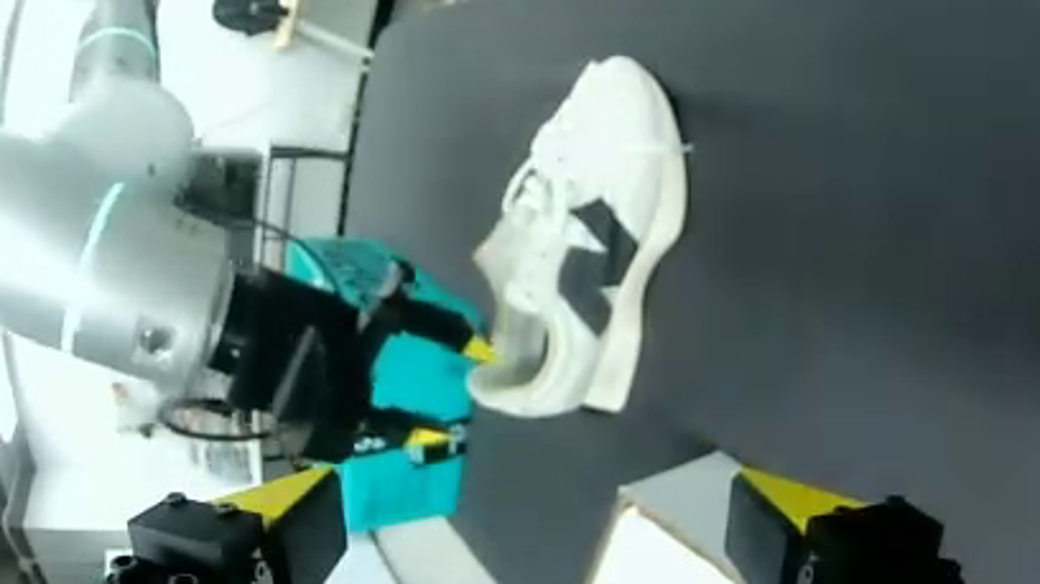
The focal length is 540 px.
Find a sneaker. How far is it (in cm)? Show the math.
Location: (592, 215)
Edge pixels: (522, 413), (636, 64)
Size in pixels = √((636 − 522)² + (413 − 64)²) = 367 px
Actual size ≈ 27.8 cm
Depth = focal length × actual size ÷ size in pixels = 540 × 27.8 ÷ 367 = 40.9 cm
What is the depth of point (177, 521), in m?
0.064
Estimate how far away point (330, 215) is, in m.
3.213
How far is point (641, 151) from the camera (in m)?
0.374
